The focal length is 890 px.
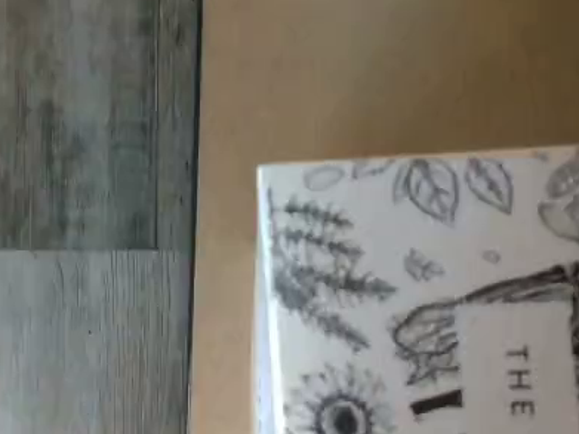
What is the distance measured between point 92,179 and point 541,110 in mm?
182

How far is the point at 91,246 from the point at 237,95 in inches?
4.15

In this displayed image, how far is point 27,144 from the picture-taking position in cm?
37.1

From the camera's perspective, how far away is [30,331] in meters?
0.36

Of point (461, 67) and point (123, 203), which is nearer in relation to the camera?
point (461, 67)

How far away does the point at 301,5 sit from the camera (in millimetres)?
311

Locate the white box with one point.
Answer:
[489,342]

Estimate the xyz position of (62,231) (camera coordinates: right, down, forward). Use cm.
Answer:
(-9.4, 0.6, 36.9)

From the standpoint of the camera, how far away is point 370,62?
0.31m

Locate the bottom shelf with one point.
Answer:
[403,55]

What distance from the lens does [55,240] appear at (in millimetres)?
369

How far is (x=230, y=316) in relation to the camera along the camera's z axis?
0.986 ft

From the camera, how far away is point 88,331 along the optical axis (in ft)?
1.20

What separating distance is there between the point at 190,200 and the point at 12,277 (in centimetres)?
7.9

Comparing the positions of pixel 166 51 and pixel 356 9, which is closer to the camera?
pixel 356 9

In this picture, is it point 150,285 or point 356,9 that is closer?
point 356,9

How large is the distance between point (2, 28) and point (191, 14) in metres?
0.08

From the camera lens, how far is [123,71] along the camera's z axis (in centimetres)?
37.8

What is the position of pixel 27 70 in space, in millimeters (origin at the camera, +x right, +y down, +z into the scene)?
(-111, -62, 374)
